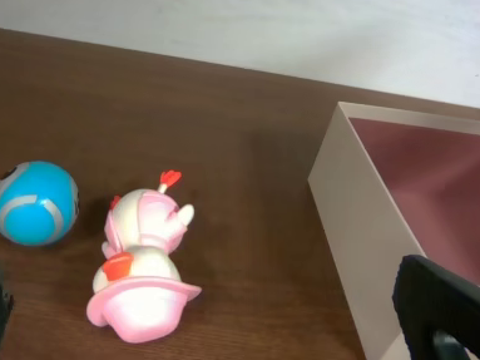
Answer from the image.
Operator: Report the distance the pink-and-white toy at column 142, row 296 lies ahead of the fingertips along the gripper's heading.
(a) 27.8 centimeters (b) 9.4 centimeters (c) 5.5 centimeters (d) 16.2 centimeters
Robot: b
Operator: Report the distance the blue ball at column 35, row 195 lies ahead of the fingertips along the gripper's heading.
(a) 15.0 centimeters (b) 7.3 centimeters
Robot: a
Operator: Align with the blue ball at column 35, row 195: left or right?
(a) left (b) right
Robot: a
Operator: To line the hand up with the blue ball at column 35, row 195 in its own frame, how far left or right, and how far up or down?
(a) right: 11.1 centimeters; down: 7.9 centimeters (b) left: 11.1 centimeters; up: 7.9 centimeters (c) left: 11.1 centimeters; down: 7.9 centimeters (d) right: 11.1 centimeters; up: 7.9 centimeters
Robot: c
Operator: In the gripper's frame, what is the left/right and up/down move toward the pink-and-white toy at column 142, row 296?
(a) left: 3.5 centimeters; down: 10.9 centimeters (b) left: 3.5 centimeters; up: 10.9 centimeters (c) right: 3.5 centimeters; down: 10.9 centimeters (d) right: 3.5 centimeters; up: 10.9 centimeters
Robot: a
